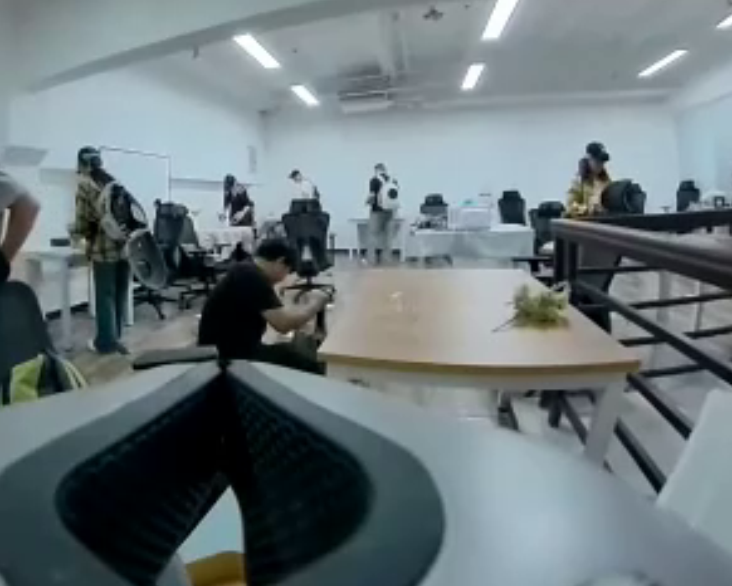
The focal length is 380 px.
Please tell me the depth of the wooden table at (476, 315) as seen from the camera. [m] approx. 1.38 m
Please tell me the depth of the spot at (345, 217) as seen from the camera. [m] approx. 5.59 m
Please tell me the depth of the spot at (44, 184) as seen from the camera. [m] approx. 2.53 m
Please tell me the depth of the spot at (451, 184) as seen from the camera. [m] approx. 5.48 m
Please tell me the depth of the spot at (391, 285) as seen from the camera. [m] approx. 1.83 m
